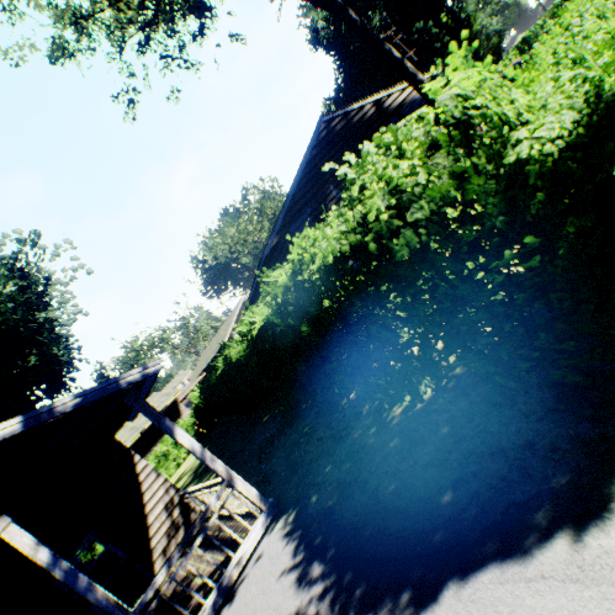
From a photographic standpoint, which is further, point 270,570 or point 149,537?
point 149,537

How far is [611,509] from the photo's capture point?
260cm

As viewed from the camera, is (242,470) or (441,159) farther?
(242,470)

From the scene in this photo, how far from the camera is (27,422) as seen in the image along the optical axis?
6.05 metres

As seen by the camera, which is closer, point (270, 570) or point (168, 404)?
point (270, 570)

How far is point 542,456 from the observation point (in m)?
3.40

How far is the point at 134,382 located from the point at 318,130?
46.3 ft

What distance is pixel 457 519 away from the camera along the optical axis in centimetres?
368

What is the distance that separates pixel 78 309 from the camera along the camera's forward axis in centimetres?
2583

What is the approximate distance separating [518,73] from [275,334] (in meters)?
5.88

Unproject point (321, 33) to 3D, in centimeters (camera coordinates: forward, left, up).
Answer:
(6474, -236, 4356)

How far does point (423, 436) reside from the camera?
5.26 meters

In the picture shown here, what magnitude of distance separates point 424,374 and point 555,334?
1961 millimetres

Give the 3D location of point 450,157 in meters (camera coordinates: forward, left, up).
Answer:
(3.17, -1.15, 1.20)

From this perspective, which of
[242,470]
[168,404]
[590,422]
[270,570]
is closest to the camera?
[590,422]

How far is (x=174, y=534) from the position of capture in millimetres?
10863

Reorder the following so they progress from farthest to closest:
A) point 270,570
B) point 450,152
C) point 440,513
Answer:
point 270,570 → point 440,513 → point 450,152

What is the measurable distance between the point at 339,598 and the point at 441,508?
61.5 inches

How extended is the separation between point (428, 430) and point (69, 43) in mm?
15856

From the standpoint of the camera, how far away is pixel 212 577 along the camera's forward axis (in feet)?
24.6

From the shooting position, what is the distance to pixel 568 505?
287 cm

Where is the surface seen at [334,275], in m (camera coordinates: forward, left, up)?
(5.05, -0.36, 0.40)

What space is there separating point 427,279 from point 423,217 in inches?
35.0
